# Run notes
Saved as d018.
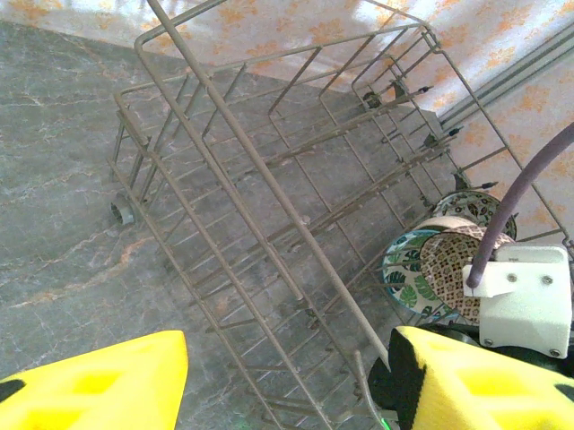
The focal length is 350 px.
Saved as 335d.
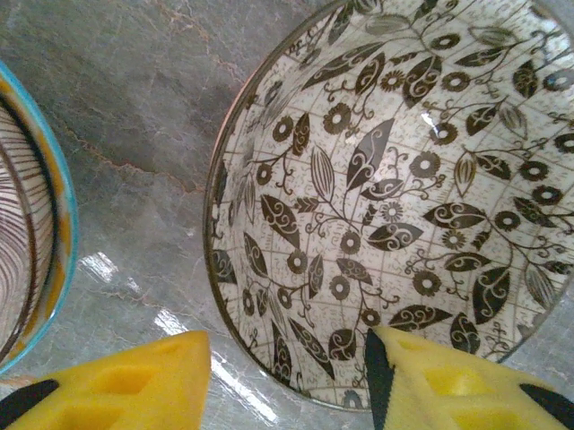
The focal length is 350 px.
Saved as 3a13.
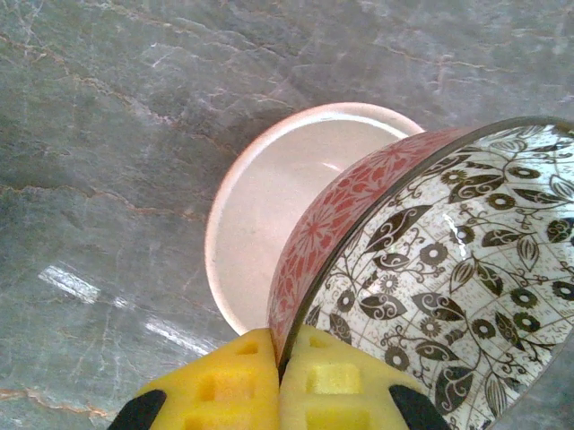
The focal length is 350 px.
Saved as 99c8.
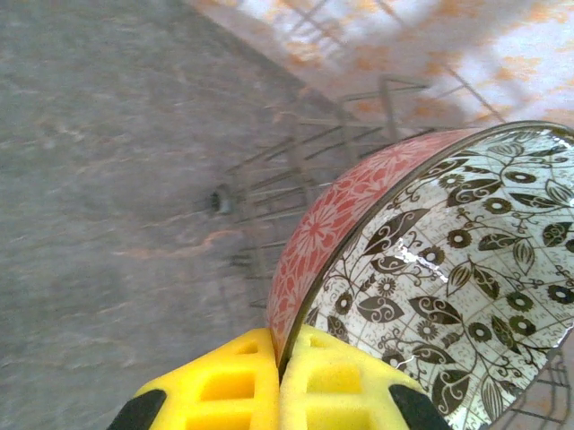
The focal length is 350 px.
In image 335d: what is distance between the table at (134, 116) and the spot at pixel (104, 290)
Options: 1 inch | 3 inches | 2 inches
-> 3 inches
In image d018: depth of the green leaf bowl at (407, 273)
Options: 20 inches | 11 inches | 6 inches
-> 20 inches
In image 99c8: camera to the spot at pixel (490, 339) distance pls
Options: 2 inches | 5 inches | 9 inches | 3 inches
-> 5 inches
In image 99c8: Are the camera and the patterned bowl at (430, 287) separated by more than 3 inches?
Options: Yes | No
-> Yes
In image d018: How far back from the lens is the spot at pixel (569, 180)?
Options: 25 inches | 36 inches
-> 25 inches
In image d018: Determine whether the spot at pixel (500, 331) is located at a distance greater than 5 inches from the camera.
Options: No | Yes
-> Yes
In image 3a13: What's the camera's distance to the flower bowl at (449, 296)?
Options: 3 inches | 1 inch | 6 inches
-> 6 inches
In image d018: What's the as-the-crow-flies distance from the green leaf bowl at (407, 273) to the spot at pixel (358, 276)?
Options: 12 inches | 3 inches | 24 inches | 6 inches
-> 3 inches
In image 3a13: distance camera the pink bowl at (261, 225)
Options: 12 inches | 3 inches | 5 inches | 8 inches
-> 8 inches
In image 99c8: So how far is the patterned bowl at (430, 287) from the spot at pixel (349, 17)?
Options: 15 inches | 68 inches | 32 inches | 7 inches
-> 15 inches
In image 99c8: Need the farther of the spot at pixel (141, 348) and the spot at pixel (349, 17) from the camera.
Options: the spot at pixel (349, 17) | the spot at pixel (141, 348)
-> the spot at pixel (349, 17)
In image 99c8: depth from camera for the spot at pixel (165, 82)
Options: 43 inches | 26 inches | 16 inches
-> 16 inches
